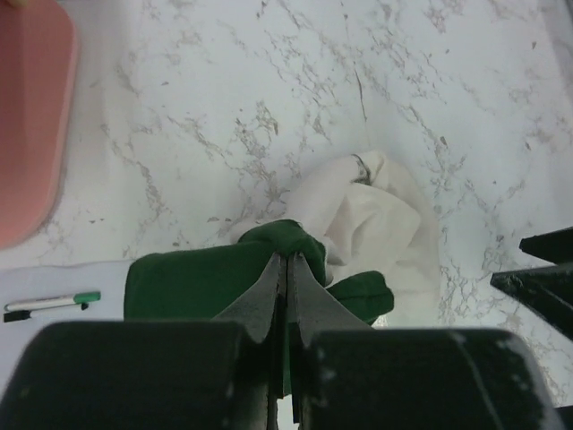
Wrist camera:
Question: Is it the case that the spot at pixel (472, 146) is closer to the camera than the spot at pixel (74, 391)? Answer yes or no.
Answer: No.

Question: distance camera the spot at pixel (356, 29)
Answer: It's about 22.0 inches away.

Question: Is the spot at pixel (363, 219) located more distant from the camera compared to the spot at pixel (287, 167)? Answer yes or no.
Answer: No.

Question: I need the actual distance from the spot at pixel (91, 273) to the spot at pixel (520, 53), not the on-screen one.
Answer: Just about 28.7 inches.

